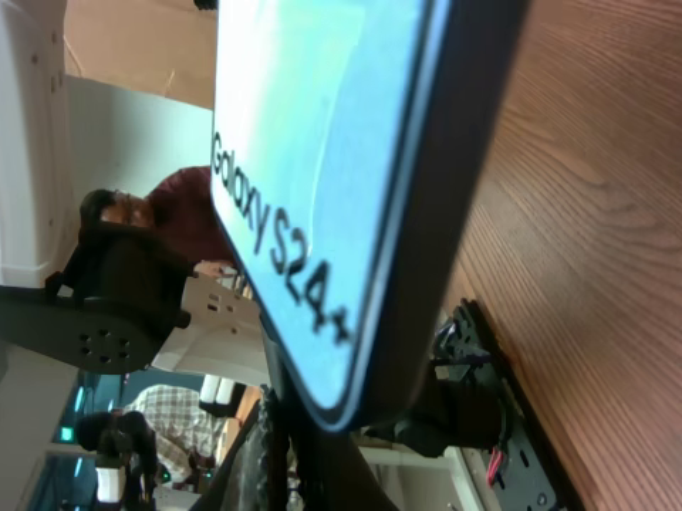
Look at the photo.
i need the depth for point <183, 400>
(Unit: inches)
82.9 inches

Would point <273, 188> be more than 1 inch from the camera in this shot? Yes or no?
yes

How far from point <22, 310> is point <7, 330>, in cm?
2.2 centimeters

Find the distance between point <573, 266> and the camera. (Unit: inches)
17.7 inches

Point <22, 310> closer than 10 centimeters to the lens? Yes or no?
no

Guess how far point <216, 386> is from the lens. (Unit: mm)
1827 millimeters

